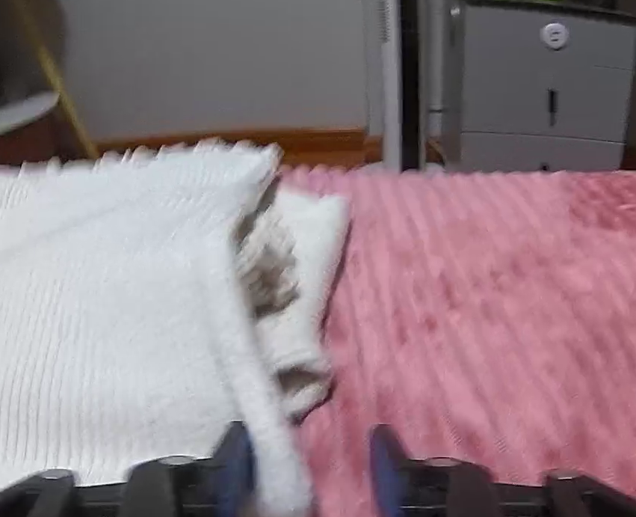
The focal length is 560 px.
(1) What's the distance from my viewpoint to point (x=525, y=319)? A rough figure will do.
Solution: Approximately 22 centimeters.
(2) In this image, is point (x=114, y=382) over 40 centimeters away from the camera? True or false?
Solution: False.
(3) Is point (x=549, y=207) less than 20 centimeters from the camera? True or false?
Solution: False.
